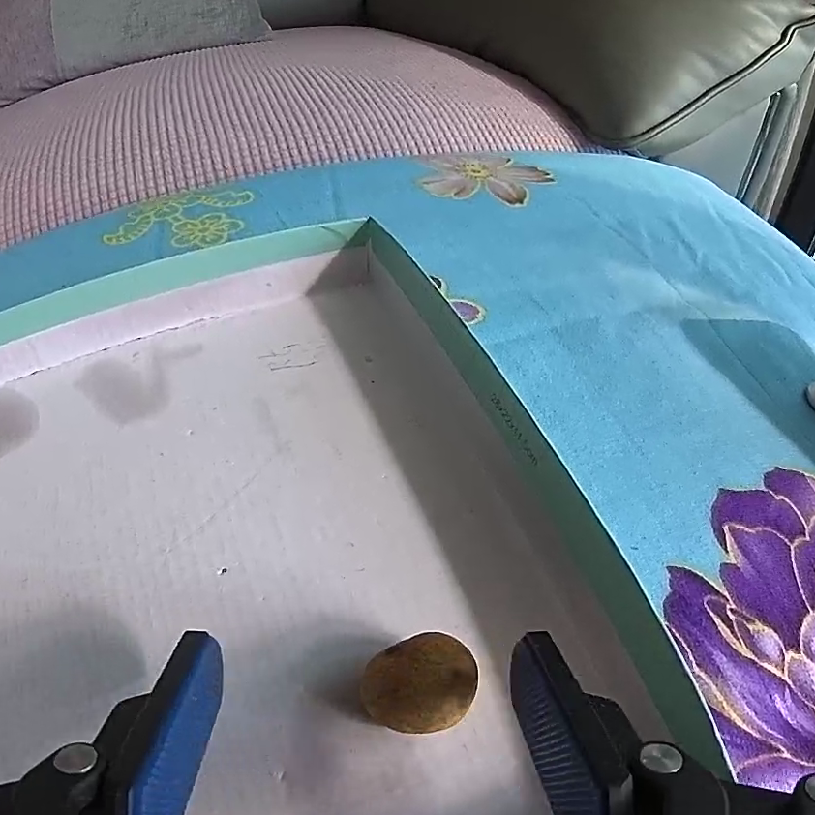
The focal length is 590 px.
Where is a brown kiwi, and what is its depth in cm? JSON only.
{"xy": [421, 680], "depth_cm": 12.0}
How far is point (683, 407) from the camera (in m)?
0.19
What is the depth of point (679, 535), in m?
0.16
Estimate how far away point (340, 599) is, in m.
0.15
